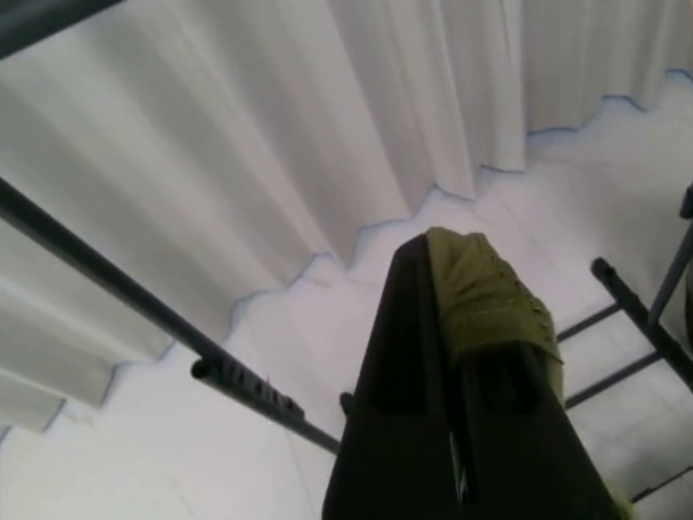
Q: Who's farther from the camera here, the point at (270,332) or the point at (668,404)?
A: The point at (270,332)
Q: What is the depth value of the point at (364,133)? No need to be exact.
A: 1.2 m
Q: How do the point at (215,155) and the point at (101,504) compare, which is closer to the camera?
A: The point at (215,155)
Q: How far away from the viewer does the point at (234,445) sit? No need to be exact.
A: 1.3 m
